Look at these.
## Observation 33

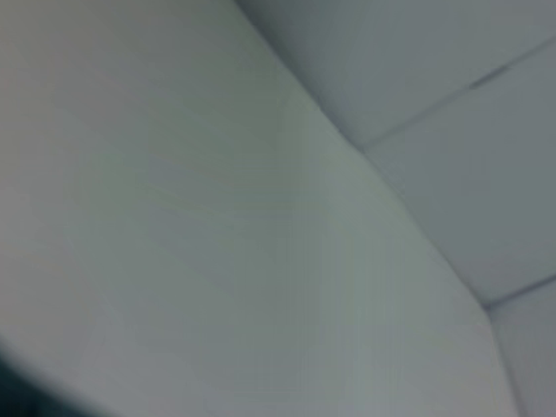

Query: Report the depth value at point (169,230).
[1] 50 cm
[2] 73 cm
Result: [1]
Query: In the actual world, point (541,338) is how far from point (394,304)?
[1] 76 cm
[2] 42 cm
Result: [2]
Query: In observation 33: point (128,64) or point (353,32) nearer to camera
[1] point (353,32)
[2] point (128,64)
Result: [2]
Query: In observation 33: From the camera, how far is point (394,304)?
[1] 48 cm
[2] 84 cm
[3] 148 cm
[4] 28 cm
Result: [2]
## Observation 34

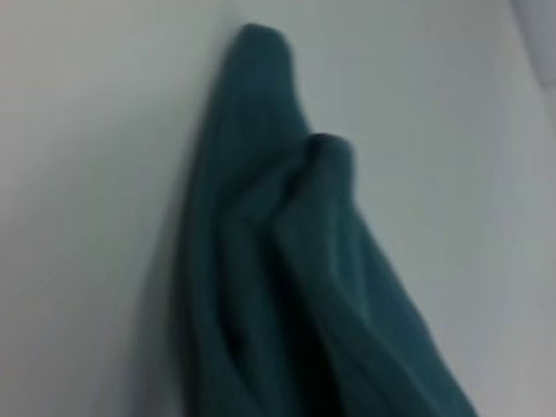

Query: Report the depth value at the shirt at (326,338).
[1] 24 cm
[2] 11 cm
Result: [1]
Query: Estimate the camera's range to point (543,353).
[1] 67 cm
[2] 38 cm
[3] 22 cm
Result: [1]
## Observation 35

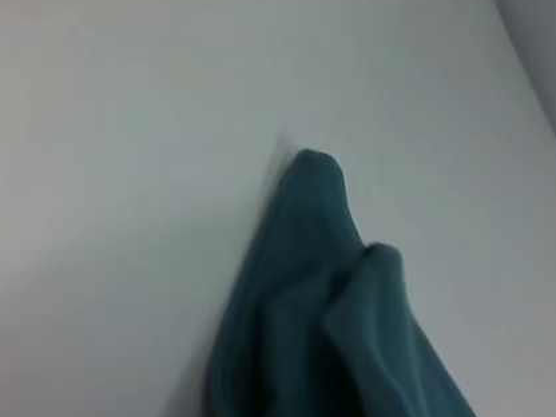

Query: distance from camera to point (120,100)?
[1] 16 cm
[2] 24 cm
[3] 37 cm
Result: [2]
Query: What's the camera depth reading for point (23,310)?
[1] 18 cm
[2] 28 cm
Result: [1]
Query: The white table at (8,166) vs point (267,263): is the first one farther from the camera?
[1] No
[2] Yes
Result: [1]
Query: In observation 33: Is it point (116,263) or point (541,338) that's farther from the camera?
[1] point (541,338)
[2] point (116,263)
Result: [1]
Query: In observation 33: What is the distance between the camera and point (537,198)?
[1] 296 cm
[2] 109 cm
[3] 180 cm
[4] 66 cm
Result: [2]
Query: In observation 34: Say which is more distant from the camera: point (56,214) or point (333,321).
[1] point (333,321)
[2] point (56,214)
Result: [1]
